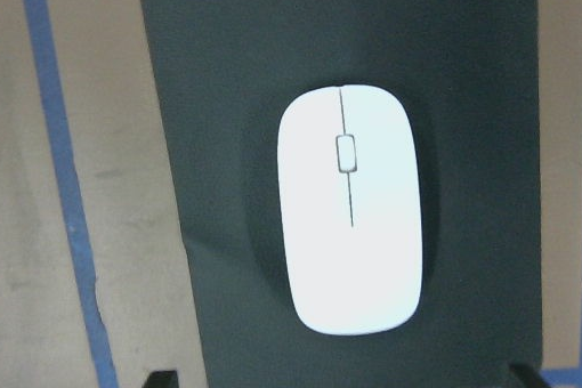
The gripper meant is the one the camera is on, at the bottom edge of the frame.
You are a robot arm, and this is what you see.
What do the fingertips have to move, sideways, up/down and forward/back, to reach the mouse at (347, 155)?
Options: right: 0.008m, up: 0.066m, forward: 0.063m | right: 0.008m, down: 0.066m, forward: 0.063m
right: 0.008m, up: 0.066m, forward: 0.063m
